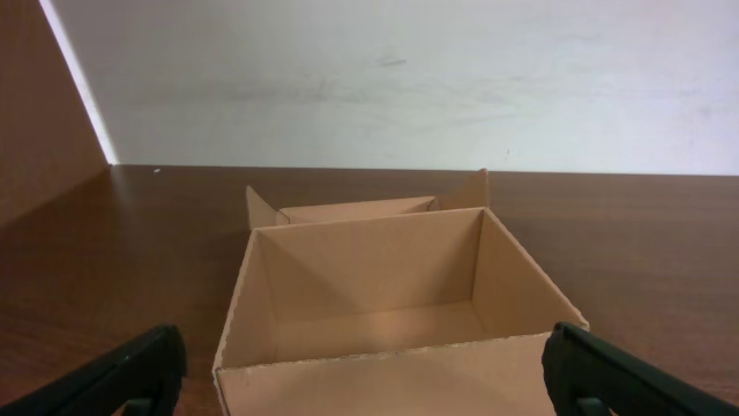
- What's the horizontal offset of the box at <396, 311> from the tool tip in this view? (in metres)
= right 0.024
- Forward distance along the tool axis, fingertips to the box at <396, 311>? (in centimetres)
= 19.8
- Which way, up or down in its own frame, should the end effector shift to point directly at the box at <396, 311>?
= down
